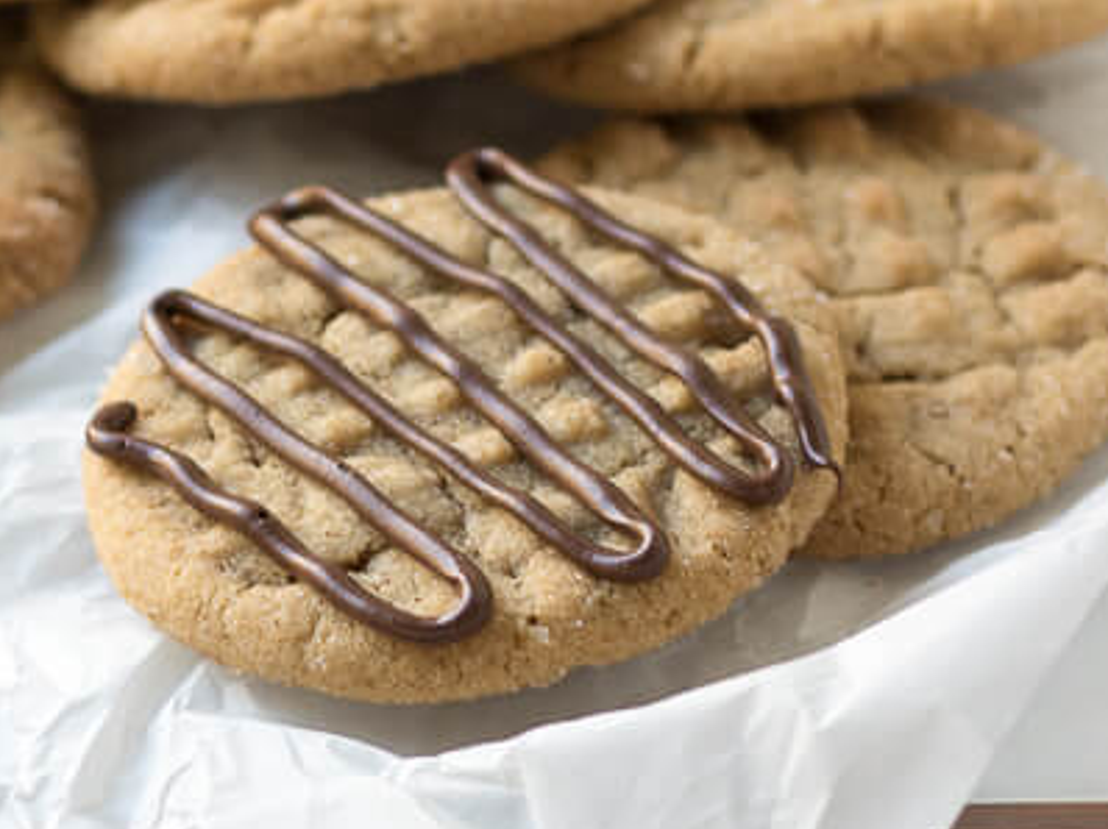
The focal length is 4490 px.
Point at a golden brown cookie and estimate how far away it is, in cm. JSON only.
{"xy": [463, 438], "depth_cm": 43.6}
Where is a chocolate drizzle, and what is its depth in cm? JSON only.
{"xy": [480, 390], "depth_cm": 43.9}
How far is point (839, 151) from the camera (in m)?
0.490
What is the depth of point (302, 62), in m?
0.471
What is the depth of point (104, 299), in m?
0.486
